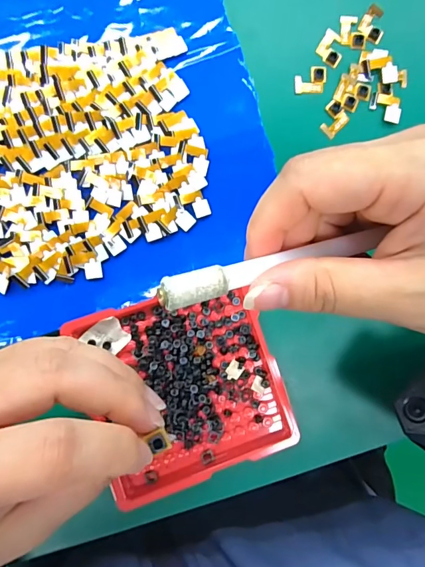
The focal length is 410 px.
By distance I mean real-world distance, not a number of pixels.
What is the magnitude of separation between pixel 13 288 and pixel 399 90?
23.8 centimetres

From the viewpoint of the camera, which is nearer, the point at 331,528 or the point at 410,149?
the point at 410,149

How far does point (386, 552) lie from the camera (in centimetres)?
23.8

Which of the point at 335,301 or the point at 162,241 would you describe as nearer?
the point at 335,301

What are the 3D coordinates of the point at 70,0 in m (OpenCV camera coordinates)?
(-0.076, -0.152, 0.215)

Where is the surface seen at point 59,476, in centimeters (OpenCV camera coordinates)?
(-4.1, 5.2, 11.2)

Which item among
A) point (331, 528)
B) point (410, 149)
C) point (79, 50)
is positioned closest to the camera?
point (410, 149)

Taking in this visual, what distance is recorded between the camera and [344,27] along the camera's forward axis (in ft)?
0.730

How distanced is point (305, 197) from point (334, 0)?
0.169 m

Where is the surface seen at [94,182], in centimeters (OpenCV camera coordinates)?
(-6.2, -5.4, 21.5)

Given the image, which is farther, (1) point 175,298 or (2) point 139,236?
(2) point 139,236

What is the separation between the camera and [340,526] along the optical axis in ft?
0.868

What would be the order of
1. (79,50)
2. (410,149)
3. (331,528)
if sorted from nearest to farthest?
1. (410,149)
2. (79,50)
3. (331,528)

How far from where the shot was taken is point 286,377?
0.749ft

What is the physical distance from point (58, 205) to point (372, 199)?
16.0 cm

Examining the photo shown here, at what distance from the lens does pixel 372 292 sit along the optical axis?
126 mm

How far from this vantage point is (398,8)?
0.737ft

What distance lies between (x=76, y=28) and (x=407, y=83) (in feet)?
0.608

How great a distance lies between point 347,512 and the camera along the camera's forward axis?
0.278 meters

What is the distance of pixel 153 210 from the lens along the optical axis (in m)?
0.217

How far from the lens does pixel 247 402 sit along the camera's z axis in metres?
0.223

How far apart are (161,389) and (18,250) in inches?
4.09
